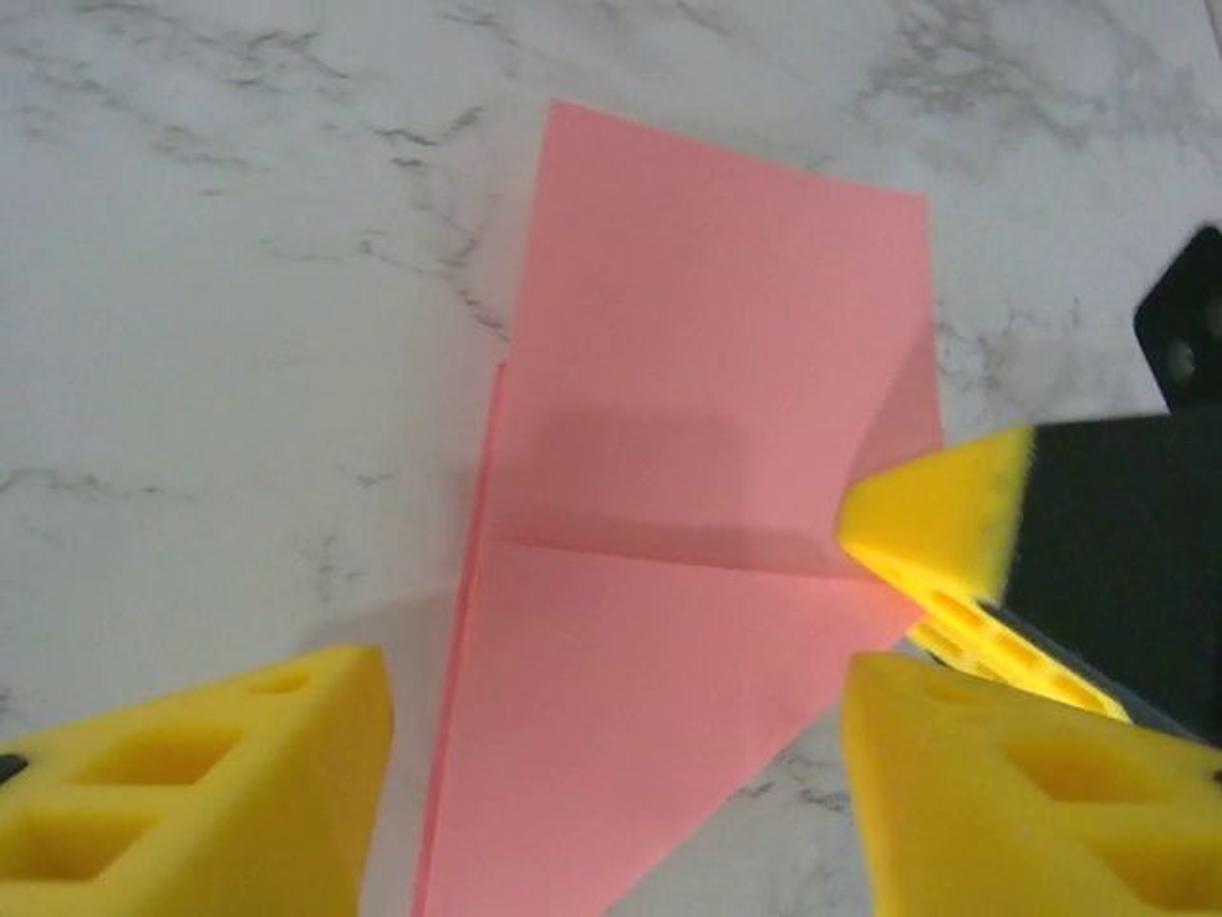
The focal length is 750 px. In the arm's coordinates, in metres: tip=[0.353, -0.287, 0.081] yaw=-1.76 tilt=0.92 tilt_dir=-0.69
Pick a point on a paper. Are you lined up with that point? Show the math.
Paper: pixel (688, 575)
Spot straight below the gripper: (469, 676)
Error right in the image ≈ 0.039 m
Error up in the image ≈ 0.020 m
Image right, in the arm's axes = (cos(yaw), sin(yaw)) = (cos(-1.76), sin(-1.76)) = (-0.188, -0.982)
Image up, in the arm's axes = (-sin(yaw), cos(yaw)) = (0.982, -0.188)
Move = error right × image right + error up × image up = 0.039 × (-0.188, -0.982) + 0.020 × (0.982, -0.188) = (0.012, -0.042) m
Target = tip + move = (0.353, -0.287) + (0.012, -0.042) = (0.365, -0.329) m
Distance to move = √(0.012² + (-0.042)²) = 0.044 m
Lined up (within 0.02 m)? 0.044 ≥ 0.02, so no
